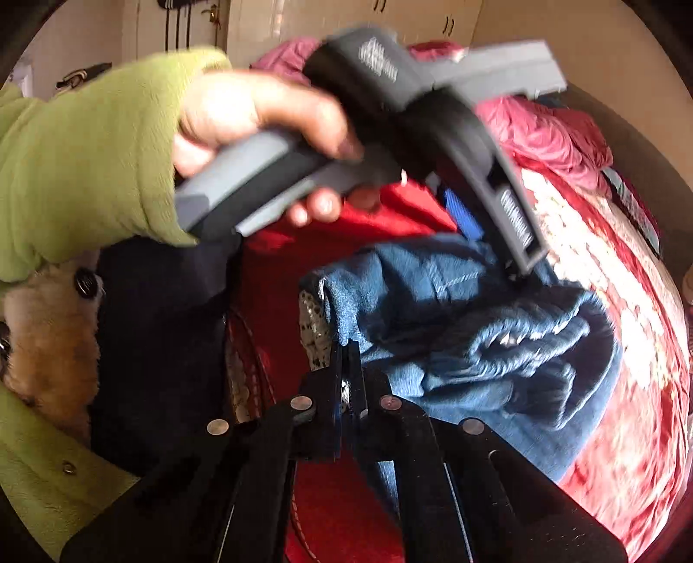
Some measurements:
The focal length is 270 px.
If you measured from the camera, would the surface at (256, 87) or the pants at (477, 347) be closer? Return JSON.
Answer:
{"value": "surface at (256, 87)"}
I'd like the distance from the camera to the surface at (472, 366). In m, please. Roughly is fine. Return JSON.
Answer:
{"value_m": 0.11}
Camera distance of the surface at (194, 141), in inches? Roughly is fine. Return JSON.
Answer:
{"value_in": 3}
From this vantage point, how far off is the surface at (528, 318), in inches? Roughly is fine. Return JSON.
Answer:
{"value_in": 5}
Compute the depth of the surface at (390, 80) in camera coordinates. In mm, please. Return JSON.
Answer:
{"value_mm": 62}
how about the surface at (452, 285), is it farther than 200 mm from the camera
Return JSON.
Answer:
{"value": false}
